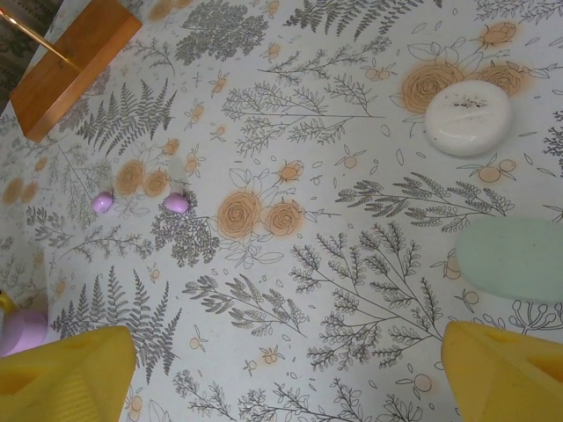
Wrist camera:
Operator: After the wrist spins the camera 360 degrees about its viewing axis, where does the pale green case at (515, 260) appear, right or left?
Robot: Right.
Operator: Between the white case at (468, 117) and the image centre, which has the larger pixel x-coordinate, the centre or the object?
Robot: The object.
Operator: To push the pale green case at (515, 260) out of the shot without it ever being centred, should the camera turn left or right?
Robot: Left.
